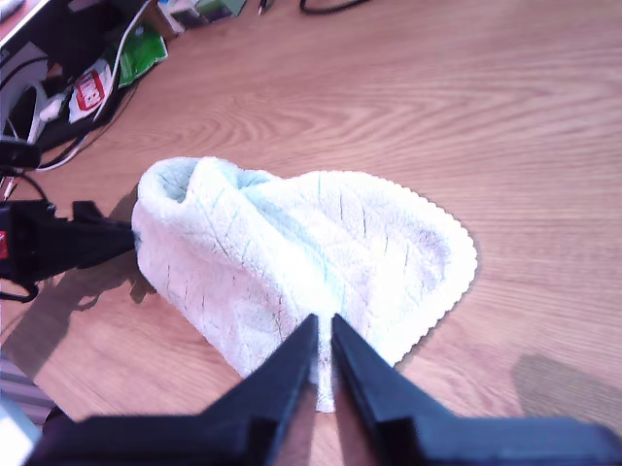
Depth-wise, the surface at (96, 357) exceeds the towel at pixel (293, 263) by 12.7 cm.
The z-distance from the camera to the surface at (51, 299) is 47.2 cm.
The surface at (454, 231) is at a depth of 22.1 cm.
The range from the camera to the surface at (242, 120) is 41.9 cm.
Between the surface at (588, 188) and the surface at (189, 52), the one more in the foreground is the surface at (588, 188).
